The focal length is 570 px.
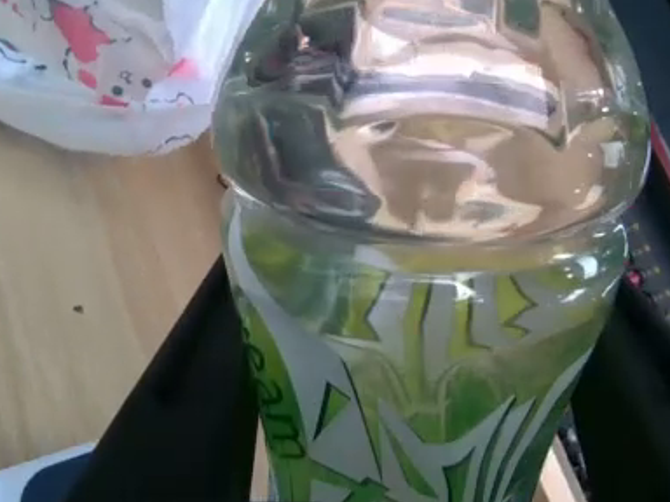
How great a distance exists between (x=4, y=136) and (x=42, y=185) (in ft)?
0.094

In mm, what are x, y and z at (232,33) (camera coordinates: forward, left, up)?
(372, 65, 141)

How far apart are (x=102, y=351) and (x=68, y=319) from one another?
0.073ft

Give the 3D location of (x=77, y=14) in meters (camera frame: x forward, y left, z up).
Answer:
(0.385, 0.169, 0.157)

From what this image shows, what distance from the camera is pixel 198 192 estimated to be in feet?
1.452

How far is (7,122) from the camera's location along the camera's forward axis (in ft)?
0.900

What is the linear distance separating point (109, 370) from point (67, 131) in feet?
0.395

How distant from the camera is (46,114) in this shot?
0.902ft

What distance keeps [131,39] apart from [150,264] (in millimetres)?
168

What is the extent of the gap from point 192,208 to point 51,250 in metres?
0.149

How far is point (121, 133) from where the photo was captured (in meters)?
0.309

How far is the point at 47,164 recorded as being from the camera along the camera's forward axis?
31.0 cm

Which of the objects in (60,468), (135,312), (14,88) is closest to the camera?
(60,468)

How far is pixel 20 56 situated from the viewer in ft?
0.850

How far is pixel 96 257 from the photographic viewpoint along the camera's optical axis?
31.1 cm

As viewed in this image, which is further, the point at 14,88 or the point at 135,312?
the point at 135,312

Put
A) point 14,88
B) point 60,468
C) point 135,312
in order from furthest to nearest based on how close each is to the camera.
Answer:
point 135,312 > point 14,88 > point 60,468

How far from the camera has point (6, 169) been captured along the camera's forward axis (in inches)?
11.14

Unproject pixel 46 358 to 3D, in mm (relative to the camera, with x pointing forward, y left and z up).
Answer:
(253, 125, -47)

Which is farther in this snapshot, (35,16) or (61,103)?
(35,16)

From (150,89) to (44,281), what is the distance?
0.181 m

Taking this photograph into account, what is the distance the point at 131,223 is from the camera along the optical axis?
0.352 metres
